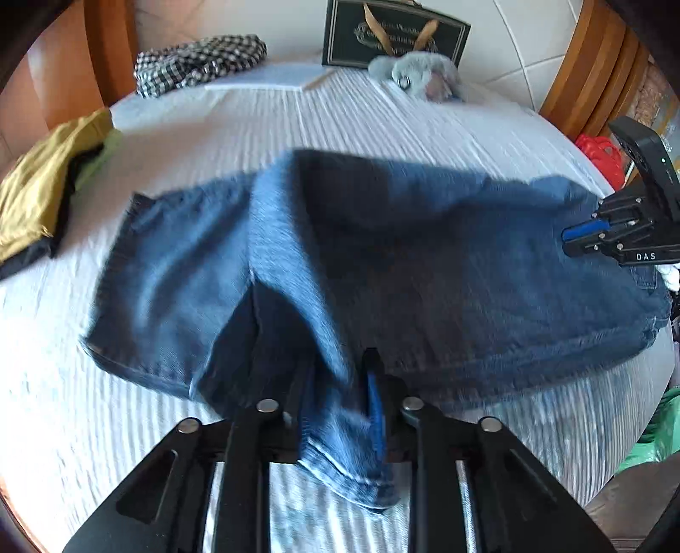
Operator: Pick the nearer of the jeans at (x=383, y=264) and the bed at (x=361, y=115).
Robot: The jeans is closest.
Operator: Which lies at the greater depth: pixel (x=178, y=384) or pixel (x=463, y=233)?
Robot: Pixel (x=463, y=233) is farther.
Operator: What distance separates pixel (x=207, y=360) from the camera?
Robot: Somewhere near 111 mm.
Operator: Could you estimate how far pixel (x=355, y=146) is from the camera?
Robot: Estimated at 222 mm.
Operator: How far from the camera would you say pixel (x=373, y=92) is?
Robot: Somewhere near 309 mm.
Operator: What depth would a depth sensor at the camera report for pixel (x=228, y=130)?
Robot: 228 mm.
